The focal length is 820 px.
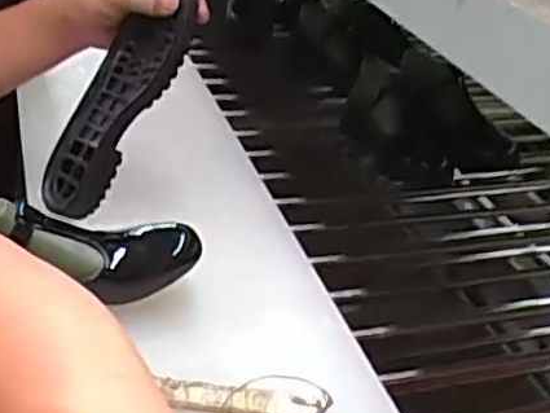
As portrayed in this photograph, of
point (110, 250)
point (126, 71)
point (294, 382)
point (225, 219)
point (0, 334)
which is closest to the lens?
point (0, 334)

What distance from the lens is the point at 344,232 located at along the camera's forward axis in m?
0.902

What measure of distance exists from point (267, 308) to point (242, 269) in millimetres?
93

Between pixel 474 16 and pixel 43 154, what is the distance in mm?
631

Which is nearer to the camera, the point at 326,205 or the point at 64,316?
the point at 64,316

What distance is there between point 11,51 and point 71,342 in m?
0.526

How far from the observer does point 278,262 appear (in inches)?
32.00

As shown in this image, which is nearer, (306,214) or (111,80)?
(111,80)

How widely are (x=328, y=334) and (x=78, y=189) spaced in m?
0.275

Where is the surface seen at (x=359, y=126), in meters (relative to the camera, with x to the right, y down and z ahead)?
(0.122, -0.116, 1.194)

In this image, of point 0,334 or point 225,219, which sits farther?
point 225,219

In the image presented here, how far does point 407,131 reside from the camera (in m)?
0.969

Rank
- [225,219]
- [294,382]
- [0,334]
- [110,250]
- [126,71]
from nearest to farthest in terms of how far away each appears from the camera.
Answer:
[0,334] → [294,382] → [110,250] → [126,71] → [225,219]

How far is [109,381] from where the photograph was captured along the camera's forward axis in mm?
288

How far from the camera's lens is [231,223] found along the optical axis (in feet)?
2.881

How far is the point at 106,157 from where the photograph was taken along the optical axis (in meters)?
0.767

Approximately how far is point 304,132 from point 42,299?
883 mm

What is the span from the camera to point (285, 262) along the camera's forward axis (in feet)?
2.663

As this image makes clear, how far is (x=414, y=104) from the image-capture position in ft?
3.429

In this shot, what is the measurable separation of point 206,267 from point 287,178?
10.39 inches

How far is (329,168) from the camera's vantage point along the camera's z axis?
3.751ft

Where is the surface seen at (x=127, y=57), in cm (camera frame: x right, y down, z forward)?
(-13.8, -13.9, 77.5)

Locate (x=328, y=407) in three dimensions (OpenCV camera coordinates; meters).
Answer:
(0.038, 0.145, 0.591)
